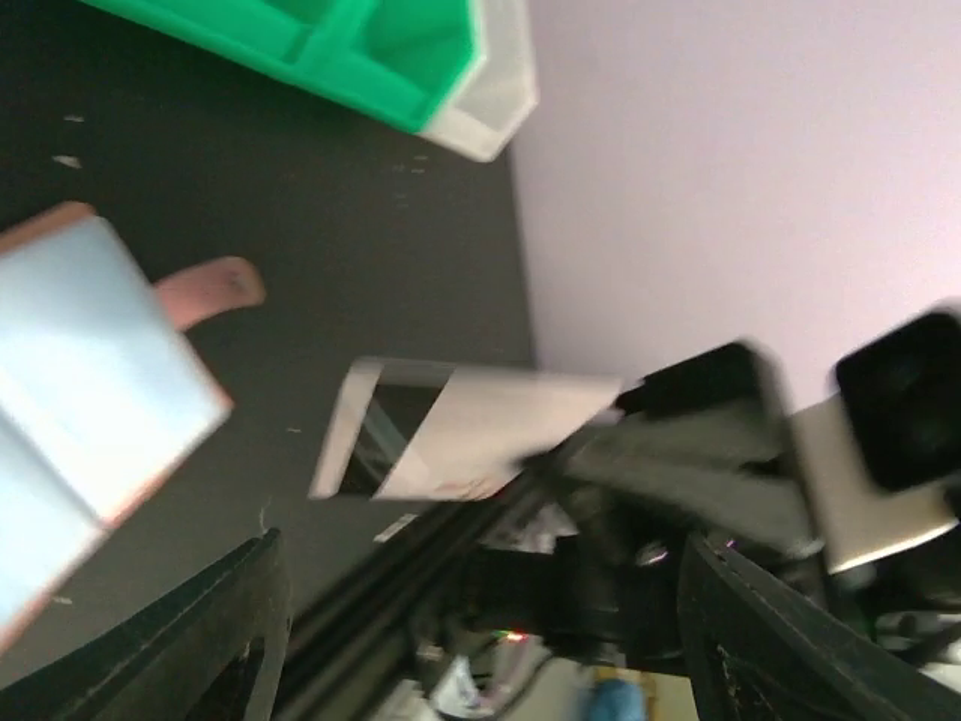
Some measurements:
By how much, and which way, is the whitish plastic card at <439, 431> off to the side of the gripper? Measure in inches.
0.4 inches left

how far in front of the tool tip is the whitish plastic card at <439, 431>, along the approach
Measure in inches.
about 1.7 inches

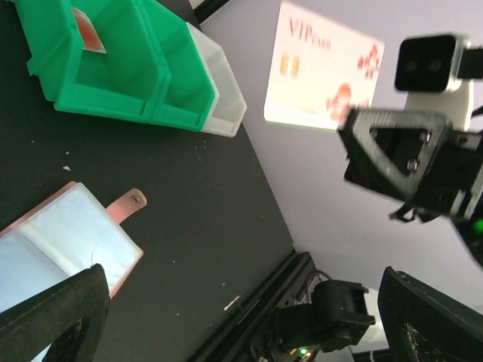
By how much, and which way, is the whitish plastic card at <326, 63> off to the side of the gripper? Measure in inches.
1.7 inches right

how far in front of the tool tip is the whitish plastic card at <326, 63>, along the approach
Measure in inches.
about 3.9 inches

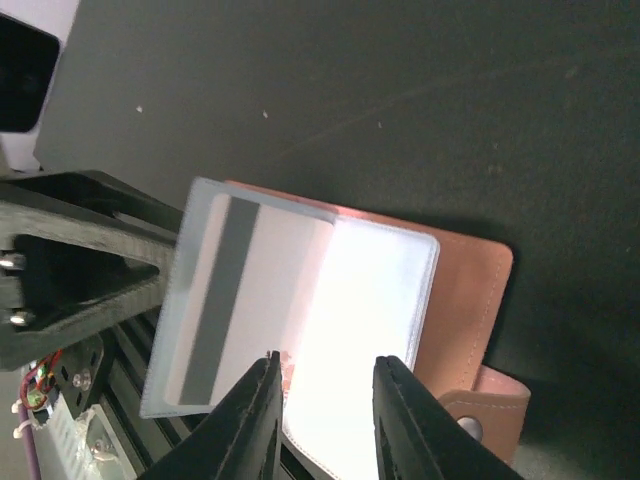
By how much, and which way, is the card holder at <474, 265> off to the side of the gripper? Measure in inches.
2.0 inches right

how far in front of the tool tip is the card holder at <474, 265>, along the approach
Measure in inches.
about 1.9 inches

